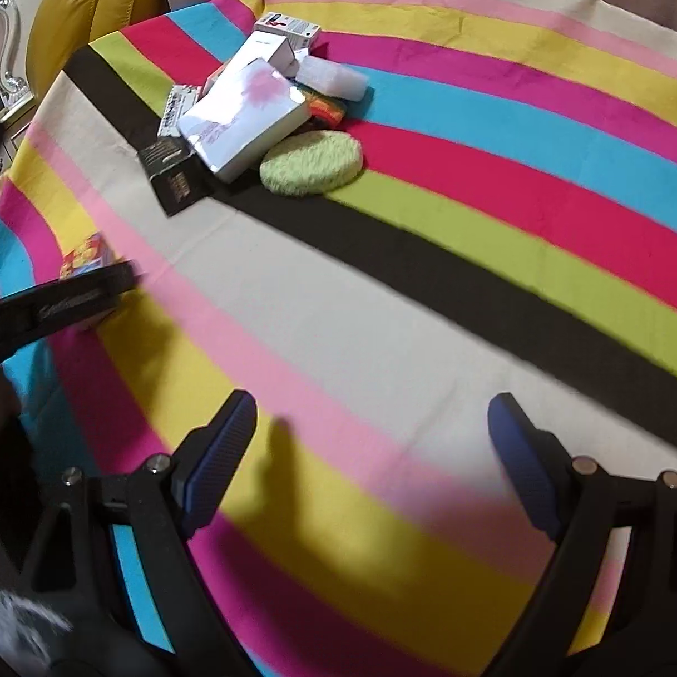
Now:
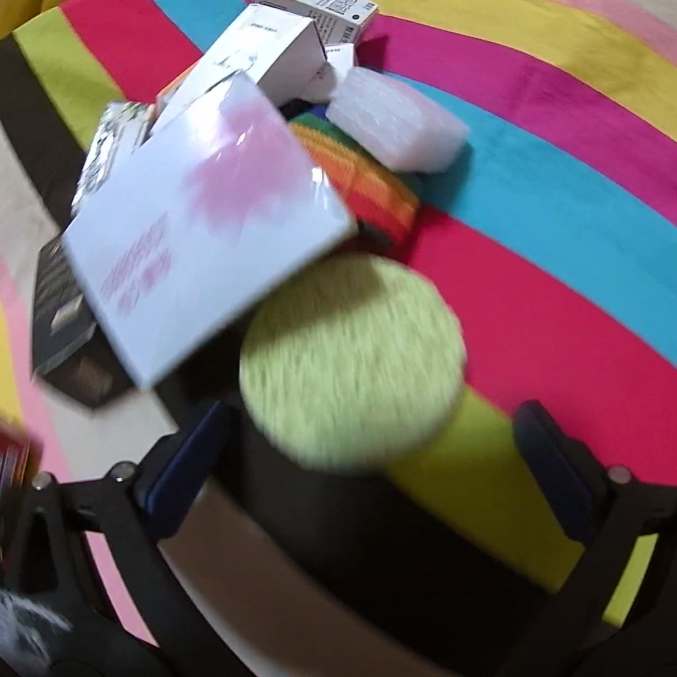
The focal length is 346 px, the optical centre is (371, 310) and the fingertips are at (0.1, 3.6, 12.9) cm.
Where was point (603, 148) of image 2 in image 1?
[445, 71]
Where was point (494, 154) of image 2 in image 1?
[385, 88]
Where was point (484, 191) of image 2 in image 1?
[380, 105]
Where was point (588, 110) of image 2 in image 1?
[435, 56]
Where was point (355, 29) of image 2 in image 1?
[308, 41]
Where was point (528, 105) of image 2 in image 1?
[403, 62]
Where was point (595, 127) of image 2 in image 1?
[440, 62]
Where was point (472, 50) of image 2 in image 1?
[372, 42]
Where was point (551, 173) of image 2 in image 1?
[417, 89]
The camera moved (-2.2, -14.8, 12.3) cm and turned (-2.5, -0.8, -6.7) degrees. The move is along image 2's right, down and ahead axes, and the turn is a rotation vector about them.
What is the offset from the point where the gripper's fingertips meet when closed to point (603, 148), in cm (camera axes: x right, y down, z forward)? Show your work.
In image 1: (445, 71)
Lens distortion: too large to triangulate
Depth by eye ~ 13.8 cm
Right of the camera ~ 12.4 cm
Down from the camera ~ -8.6 cm
Offset = (right, down, depth) - fingertips = (12.4, -8.6, 13.8) - (0.1, 3.6, 12.9) = (12.3, -12.2, 0.9) cm
Between the fingers? no
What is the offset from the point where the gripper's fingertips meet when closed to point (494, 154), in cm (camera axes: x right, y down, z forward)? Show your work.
In image 1: (385, 88)
Lens distortion: too large to triangulate
Depth by eye ~ 15.9 cm
Right of the camera ~ 6.5 cm
Down from the camera ~ -8.2 cm
Offset = (right, down, depth) - fingertips = (6.5, -8.2, 15.9) - (0.1, 3.6, 12.9) = (6.4, -11.8, 3.0) cm
Between the fingers? no
